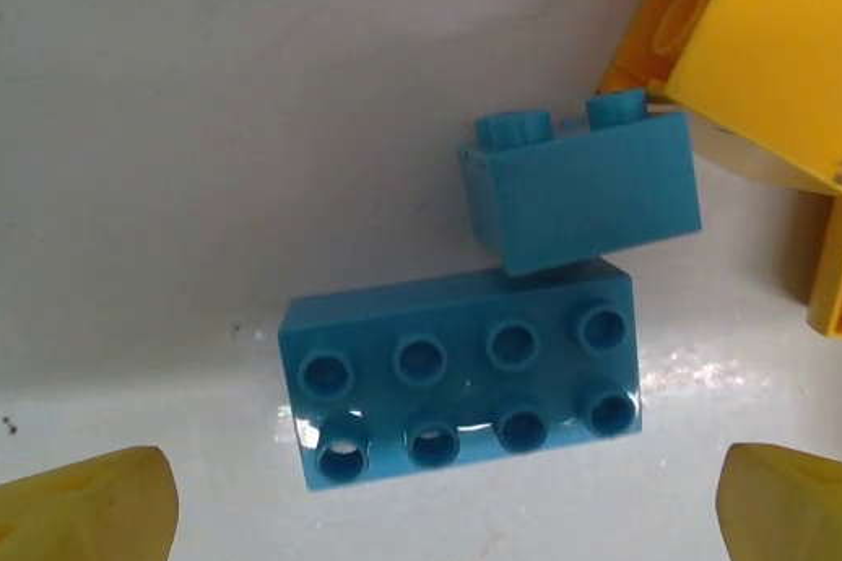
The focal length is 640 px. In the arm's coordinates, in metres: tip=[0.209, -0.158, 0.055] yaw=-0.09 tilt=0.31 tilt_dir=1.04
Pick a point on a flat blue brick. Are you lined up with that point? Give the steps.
Flat blue brick: at (459, 369)
Going straight down, the gripper lands at: (431, 425)
Error right in the picture ≈ 0.005 m
Error up in the picture ≈ 0.010 m
Picture right, in the arm's axes = (cos(yaw), sin(yaw)) = (cos(-0.09), sin(-0.09)) = (0.996, -0.090)
Picture up, in the arm's axes = (-sin(yaw), cos(yaw)) = (0.090, 0.996)
Move = error right × picture right + error up × picture up = 0.005 × (0.996, -0.090) + 0.010 × (0.090, 0.996) = (0.006, 0.010) m
Target = tip + move = (0.209, -0.158) + (0.006, 0.010) = (0.215, -0.148) m
Distance to move = √(0.006² + 0.010²) = 0.012 m
Lined up (within 0.02 m)? 0.012 < 0.02, so yes
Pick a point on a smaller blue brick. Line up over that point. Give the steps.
Smaller blue brick: at (581, 191)
Going straight down, the gripper lands at: (431, 425)
Error right in the picture ≈ 0.022 m
Error up in the picture ≈ 0.041 m
Picture right, in the arm's axes = (cos(yaw), sin(yaw)) = (cos(-0.09), sin(-0.09)) = (0.996, -0.090)
Picture up, in the arm's axes = (-sin(yaw), cos(yaw)) = (0.090, 0.996)
Move = error right × picture right + error up × picture up = 0.022 × (0.996, -0.090) + 0.041 × (0.090, 0.996) = (0.026, 0.039) m
Target = tip + move = (0.209, -0.158) + (0.026, 0.039) = (0.235, -0.119) m
Distance to move = √(0.026² + 0.039²) = 0.047 m
Lined up before the move (within 0.02 m)? 0.047 ≥ 0.02, so no
